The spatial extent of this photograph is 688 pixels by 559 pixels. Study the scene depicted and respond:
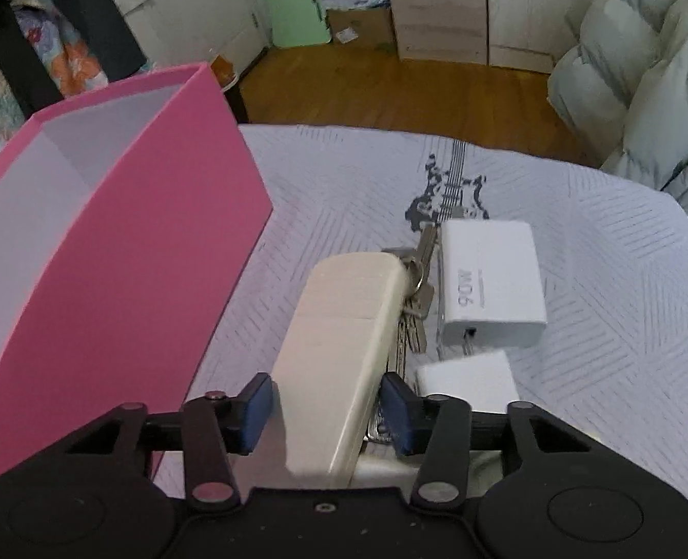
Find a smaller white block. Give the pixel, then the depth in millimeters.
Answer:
(466, 379), 148 millimeters

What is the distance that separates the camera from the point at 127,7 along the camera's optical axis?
1059 mm

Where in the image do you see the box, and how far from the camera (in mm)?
(134, 269), 135 mm

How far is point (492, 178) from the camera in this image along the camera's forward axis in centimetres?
22.9

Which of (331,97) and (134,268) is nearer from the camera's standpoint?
(134,268)

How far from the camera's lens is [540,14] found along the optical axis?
1.235m

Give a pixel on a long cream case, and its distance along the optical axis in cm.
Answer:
[345, 341], 13.7 cm

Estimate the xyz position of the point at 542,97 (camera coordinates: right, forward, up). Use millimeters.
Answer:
(895, 1412, 823)

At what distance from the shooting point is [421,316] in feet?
0.612

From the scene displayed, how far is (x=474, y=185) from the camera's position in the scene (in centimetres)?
22.9

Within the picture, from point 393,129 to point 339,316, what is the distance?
141.6 cm

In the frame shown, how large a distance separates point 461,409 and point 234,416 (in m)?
0.059

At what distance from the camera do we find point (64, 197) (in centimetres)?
26.6

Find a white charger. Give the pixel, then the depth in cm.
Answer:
(489, 282), 16.5 cm

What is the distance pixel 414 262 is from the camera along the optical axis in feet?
0.671

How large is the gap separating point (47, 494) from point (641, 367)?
23.2cm

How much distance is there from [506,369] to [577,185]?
0.150m

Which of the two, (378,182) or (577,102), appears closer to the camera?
(378,182)

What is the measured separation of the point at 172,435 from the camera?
8.2cm

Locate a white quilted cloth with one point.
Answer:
(612, 325)

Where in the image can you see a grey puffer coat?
(663, 69)

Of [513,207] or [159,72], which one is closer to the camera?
[159,72]

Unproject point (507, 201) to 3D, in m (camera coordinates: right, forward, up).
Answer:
(0.101, 0.218, 0.049)
